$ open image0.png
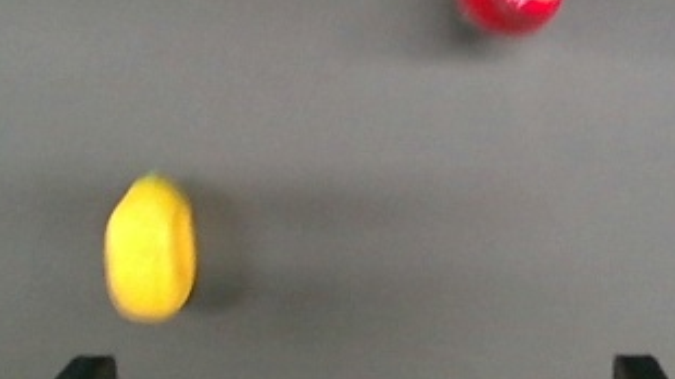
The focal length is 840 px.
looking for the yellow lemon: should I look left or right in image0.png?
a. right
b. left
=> b
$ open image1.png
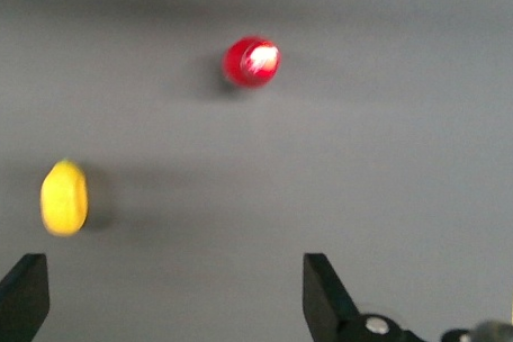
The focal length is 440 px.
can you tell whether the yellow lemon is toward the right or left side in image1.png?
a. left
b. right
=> a
